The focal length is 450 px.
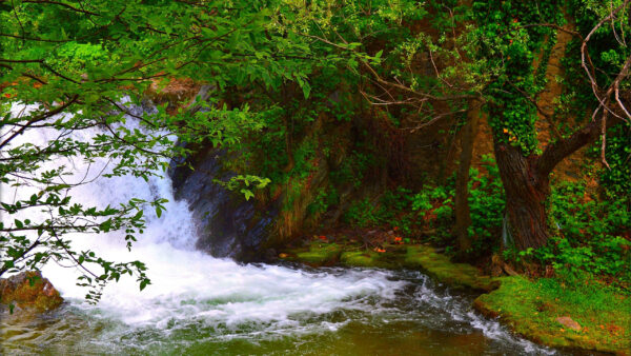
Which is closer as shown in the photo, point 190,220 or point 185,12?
point 185,12

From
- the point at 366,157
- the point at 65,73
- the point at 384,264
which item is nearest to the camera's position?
the point at 65,73

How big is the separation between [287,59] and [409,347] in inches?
174

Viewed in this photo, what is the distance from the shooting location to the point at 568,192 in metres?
8.27

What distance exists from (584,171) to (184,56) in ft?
27.6

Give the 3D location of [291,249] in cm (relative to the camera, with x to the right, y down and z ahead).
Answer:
(-55, 164, 1039)

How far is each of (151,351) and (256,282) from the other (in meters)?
2.98

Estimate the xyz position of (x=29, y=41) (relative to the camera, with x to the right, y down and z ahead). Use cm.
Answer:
(-147, -70, 230)

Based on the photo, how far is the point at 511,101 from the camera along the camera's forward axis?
7.18 meters

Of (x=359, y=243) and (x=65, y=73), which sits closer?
(x=65, y=73)

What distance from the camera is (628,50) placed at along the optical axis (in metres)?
7.09

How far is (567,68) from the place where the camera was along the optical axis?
27.0ft

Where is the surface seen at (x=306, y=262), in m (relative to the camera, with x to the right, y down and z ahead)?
(-0.19, 1.82, 9.65)

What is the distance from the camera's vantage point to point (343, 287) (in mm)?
8266

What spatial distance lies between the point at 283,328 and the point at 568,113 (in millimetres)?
7012

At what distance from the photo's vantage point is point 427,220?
10.9m

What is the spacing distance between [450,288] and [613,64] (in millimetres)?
4570

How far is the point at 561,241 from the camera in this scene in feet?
23.0

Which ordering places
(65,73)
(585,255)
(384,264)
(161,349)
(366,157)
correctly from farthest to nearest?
(366,157) → (384,264) → (585,255) → (161,349) → (65,73)

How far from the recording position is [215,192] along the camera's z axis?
1083 cm

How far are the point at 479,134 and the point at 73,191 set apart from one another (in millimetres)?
9895

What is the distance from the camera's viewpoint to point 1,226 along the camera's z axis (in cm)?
224

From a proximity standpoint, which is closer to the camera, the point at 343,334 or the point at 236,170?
the point at 343,334
